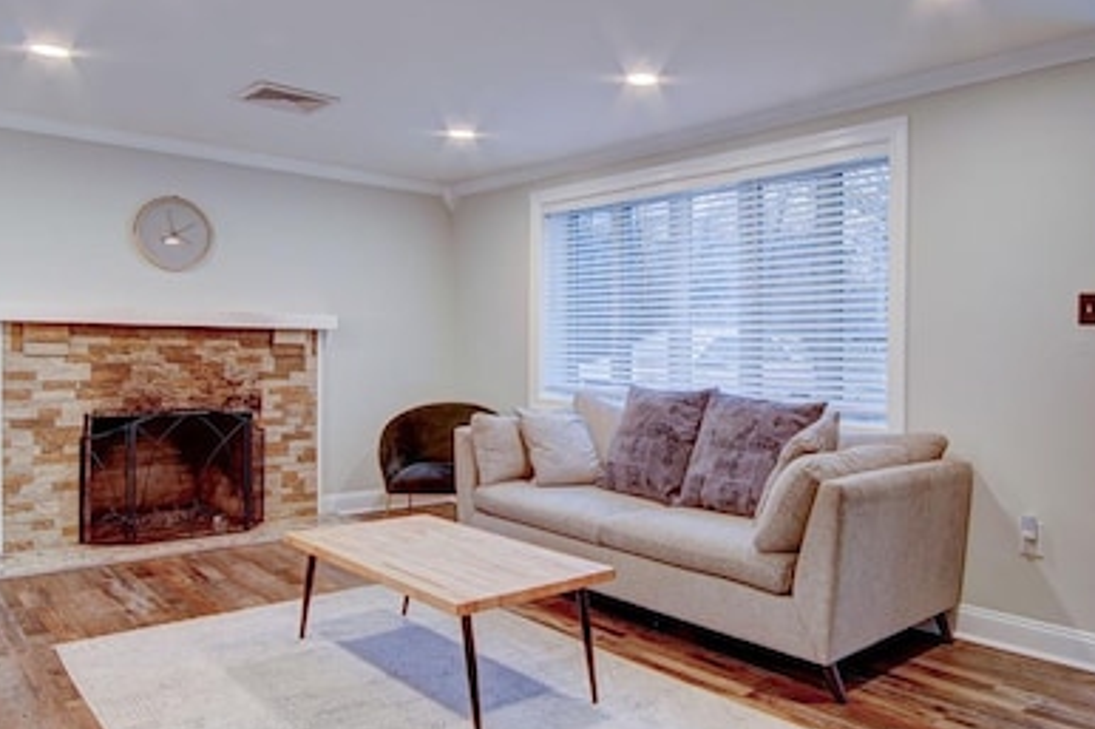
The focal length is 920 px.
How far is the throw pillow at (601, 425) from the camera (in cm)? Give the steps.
Endpoints: (603, 390), (603, 461)
True size: about 37.5 cm
Apparent size = 461 - 390 = 71 px
Depth = focal length * true size / apparent size = 920 * 37.5 / 71 = 485.9 cm
